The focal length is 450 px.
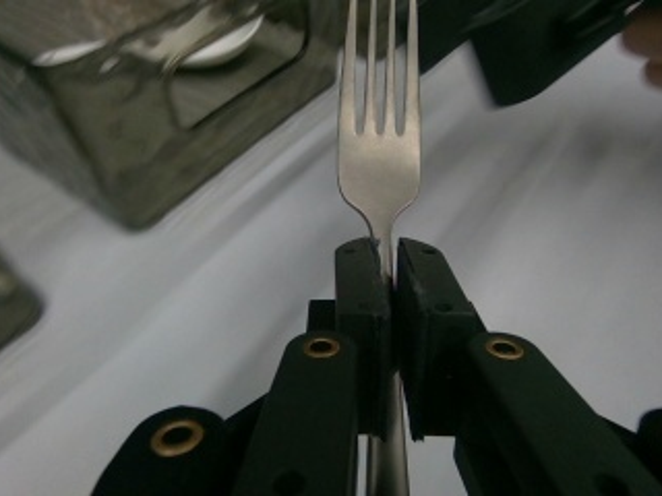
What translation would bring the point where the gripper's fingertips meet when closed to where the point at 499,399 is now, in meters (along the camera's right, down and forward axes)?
(0.009, 0.013, -0.054)

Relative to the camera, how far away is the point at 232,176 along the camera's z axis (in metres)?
0.21

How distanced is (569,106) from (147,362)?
253 mm

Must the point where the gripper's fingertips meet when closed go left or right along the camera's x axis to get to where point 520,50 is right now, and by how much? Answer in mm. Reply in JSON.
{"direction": "right", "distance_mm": 29}

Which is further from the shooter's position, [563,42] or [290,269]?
[290,269]

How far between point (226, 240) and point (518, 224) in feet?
0.42

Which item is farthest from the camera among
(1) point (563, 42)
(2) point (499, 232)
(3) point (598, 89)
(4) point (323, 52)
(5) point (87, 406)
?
(3) point (598, 89)

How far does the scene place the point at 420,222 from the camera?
199 mm

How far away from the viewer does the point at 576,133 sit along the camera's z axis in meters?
0.24

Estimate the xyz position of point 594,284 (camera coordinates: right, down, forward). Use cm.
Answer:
(10.9, 1.5, 18.1)

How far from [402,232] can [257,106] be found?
9.0 cm

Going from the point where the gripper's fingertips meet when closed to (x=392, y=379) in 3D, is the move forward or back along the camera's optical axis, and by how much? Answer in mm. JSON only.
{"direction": "back", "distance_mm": 29}

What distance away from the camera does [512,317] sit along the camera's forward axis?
171 mm

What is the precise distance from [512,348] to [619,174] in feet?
0.65

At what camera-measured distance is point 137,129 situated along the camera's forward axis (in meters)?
0.16

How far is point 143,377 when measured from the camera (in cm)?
15.5

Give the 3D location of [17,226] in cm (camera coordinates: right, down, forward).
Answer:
(-13.3, -0.9, 19.3)

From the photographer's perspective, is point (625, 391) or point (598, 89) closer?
point (625, 391)

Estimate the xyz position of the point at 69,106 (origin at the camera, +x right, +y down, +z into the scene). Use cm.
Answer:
(-8.3, -4.5, 14.5)

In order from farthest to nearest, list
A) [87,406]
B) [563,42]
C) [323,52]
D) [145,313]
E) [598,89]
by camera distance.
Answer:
[598,89]
[323,52]
[145,313]
[87,406]
[563,42]

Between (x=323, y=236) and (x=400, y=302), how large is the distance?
10.3 cm

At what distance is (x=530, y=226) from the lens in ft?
0.65

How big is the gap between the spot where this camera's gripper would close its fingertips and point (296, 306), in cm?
6.6

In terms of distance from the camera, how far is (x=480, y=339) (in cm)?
7.2

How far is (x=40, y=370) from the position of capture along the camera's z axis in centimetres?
15.6

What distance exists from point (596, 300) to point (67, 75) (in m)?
0.20

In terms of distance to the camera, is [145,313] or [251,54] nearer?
[145,313]
